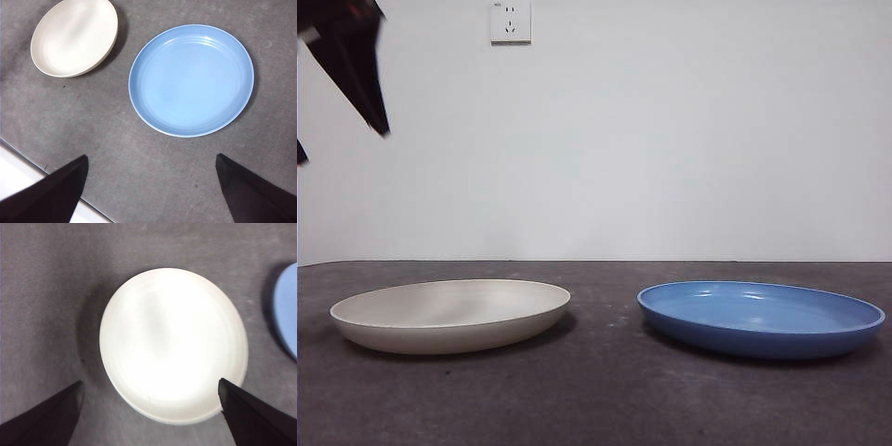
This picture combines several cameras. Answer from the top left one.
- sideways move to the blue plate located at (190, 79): right 6.6 cm
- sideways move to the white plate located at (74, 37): left 16.6 cm
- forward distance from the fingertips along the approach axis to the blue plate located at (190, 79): 25.0 cm
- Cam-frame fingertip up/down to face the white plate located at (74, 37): up
